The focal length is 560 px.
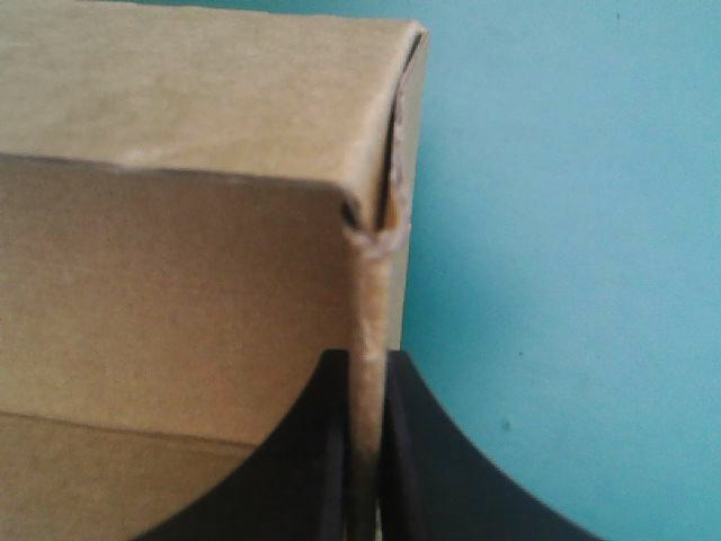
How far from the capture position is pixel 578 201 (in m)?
0.225

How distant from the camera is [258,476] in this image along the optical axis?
73 mm

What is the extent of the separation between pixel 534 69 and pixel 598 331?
10.9 cm

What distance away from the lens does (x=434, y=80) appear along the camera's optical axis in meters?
0.229

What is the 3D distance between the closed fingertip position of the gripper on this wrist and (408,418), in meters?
0.034

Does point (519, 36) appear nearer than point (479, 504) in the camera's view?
No

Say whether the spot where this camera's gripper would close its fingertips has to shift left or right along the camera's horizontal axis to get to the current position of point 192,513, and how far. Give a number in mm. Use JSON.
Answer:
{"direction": "left", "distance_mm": 20}

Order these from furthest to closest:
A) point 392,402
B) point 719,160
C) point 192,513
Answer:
point 719,160 → point 392,402 → point 192,513

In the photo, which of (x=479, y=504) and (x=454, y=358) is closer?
(x=479, y=504)

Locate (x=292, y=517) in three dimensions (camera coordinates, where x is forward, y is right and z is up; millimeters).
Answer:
(63, -7, -31)

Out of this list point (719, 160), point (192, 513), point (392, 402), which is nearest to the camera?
point (192, 513)

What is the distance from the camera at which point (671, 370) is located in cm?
22.4

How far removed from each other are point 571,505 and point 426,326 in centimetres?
9.3

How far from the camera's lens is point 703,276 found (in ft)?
0.725

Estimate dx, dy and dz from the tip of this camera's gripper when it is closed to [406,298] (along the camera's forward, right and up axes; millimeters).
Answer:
(111, 18, 10)

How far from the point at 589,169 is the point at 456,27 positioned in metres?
0.078

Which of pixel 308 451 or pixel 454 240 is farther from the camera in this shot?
pixel 454 240

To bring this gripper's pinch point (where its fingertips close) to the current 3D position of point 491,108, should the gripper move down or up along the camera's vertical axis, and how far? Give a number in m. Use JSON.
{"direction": "up", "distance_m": 0.087}

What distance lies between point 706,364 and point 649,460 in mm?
45

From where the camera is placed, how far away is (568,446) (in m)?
0.229

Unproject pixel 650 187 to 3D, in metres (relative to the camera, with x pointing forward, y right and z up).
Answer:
(0.222, 0.115, 0.022)

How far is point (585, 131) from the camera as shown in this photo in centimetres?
22.4

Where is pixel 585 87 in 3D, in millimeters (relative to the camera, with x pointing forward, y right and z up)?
(223, 90, 62)

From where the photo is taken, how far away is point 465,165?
0.752 feet

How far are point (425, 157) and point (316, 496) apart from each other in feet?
0.587

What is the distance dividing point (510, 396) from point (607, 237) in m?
0.075

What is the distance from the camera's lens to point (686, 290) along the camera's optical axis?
0.222 meters
